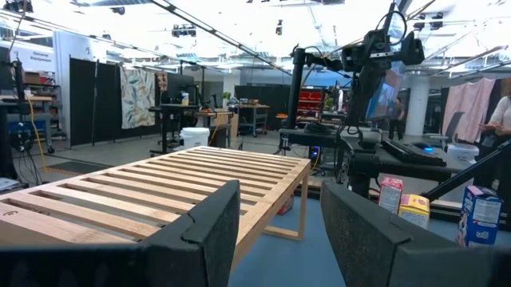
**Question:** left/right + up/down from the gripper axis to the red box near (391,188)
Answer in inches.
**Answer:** 7.4 inches right, 5.3 inches down

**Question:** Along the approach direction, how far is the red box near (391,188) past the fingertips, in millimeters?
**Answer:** about 243 millimeters

